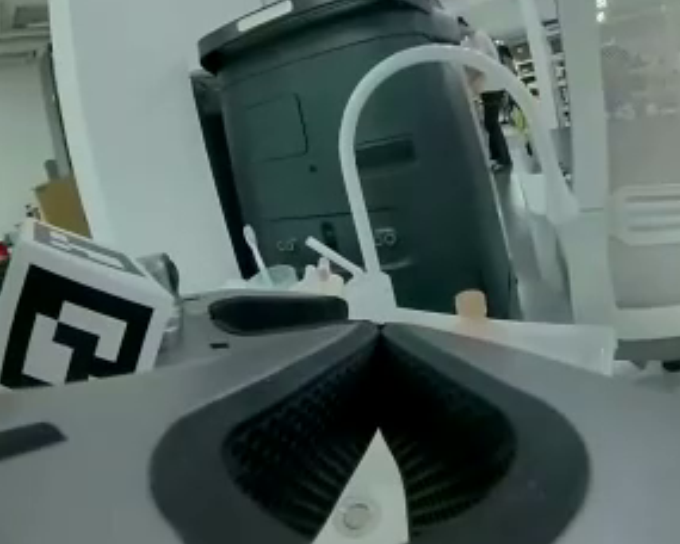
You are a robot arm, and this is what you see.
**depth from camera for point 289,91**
25.0 inches

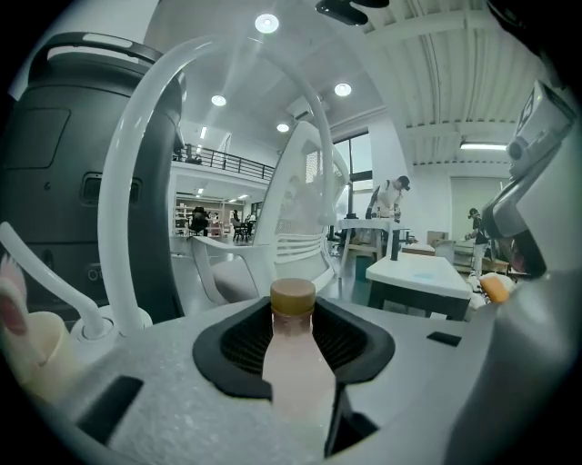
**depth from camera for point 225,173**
186.1 inches

